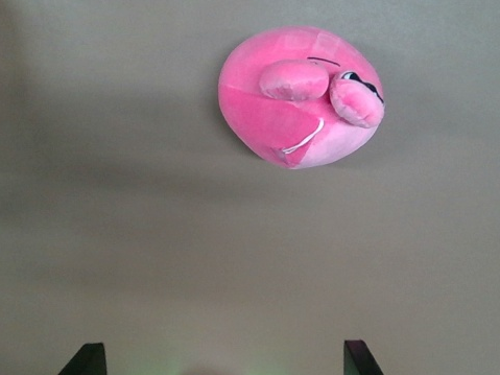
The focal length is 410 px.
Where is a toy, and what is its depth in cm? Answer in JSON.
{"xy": [302, 96], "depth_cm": 35.1}
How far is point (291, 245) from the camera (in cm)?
60.5
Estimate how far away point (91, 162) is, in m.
0.581
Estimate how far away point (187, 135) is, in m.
0.557
